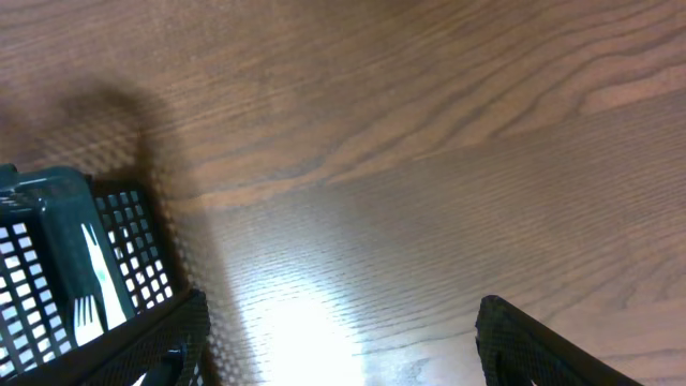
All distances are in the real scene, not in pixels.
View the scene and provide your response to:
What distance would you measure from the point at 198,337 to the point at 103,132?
0.945 ft

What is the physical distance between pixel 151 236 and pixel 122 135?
9.4cm

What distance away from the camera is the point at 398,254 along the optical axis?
1.021 ft

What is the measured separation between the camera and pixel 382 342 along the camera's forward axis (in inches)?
12.67

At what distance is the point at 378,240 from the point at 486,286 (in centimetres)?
10.6

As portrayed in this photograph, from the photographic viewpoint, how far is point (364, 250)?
1.022 ft

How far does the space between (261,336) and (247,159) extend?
0.541 feet

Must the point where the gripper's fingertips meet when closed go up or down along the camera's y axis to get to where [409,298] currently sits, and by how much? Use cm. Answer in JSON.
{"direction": "down", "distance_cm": 6.3}

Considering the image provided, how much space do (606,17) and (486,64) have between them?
10.3 centimetres

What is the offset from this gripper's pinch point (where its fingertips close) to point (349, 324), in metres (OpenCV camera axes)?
(0.010, 0.088, 0.226)

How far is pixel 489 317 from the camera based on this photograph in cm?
8.8

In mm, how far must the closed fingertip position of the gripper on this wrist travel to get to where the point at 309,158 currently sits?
219

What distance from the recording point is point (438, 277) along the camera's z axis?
1.026 feet

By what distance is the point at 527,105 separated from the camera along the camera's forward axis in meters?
0.29

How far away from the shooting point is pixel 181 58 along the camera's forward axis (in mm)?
295

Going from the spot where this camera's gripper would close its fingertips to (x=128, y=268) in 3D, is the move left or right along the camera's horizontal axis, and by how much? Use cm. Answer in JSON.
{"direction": "left", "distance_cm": 15.2}

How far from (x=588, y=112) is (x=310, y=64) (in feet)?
0.78

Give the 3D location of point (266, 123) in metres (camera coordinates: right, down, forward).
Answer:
(-0.063, -0.058, 0.300)

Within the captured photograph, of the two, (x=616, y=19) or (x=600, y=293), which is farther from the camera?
(x=600, y=293)

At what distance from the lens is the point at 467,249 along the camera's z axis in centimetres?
30.9

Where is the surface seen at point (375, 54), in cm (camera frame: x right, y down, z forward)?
(3.0, -11.5, 29.0)

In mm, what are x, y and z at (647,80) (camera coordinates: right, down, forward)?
(256, -92, 287)

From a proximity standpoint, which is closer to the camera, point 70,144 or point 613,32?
point 613,32

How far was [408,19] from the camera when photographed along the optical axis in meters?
0.29
